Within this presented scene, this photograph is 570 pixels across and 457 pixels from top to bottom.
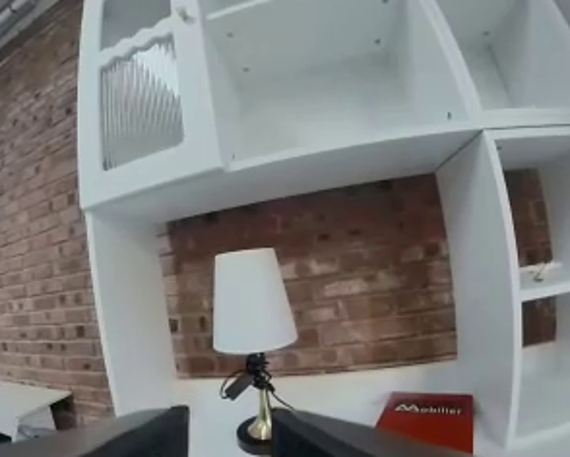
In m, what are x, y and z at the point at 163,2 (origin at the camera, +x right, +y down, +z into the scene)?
(-0.230, -0.482, 0.501)

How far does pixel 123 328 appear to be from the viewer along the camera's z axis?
514 mm

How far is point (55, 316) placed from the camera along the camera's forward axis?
2.699ft

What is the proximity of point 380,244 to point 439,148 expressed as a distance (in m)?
0.289

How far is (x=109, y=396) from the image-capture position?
0.768 m

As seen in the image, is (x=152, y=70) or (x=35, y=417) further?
(x=35, y=417)

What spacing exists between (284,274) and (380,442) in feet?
2.205

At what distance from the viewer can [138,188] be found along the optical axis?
46.1 cm

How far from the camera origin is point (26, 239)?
873 mm

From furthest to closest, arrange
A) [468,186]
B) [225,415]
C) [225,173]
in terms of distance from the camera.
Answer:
1. [225,415]
2. [468,186]
3. [225,173]

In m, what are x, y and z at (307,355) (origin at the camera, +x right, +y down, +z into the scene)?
(0.064, 0.323, 0.706)

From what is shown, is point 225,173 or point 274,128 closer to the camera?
point 225,173

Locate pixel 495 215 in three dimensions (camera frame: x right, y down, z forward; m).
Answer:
(0.330, -0.026, 0.423)

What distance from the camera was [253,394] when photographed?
2.014 ft

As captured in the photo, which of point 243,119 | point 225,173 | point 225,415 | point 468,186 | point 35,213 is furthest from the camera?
point 35,213

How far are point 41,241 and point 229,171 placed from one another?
0.919 meters

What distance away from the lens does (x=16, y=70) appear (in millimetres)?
996

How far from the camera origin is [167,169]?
0.455 meters

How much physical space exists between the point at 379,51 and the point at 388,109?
0.511ft

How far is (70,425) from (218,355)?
2.450 ft

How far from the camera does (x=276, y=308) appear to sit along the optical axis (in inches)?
19.19

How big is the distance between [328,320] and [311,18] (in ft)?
2.241

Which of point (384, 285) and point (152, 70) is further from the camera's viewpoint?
point (384, 285)
